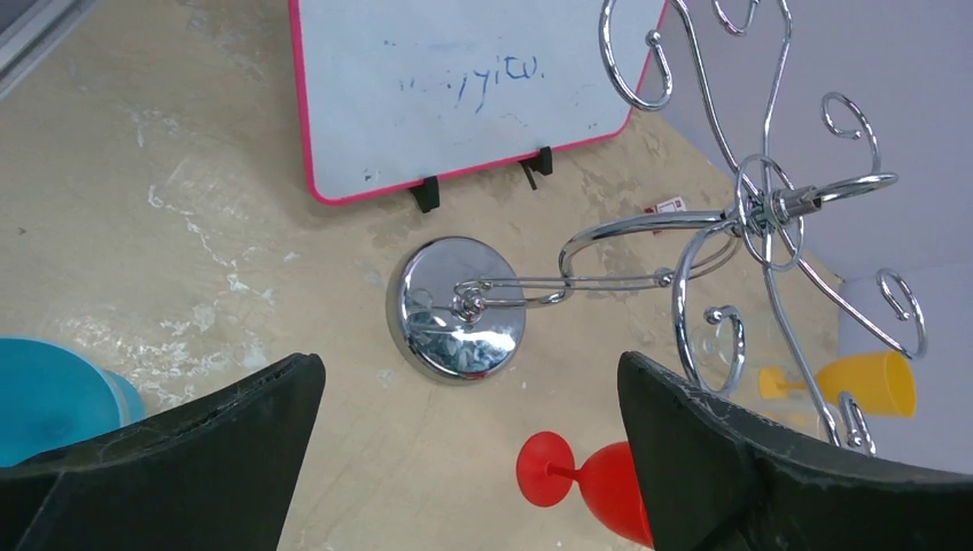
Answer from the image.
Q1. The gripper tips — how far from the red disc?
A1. 40.2 centimeters.

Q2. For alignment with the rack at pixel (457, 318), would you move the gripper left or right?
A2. Left.

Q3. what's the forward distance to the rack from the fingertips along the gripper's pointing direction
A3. 21.0 centimeters.

